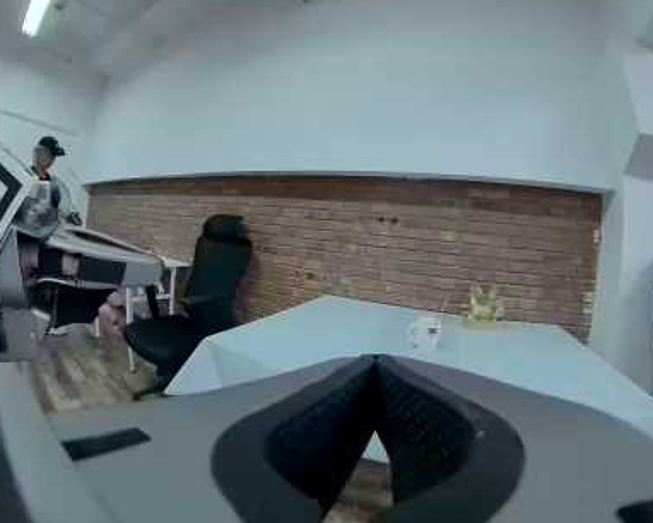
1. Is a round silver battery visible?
nope
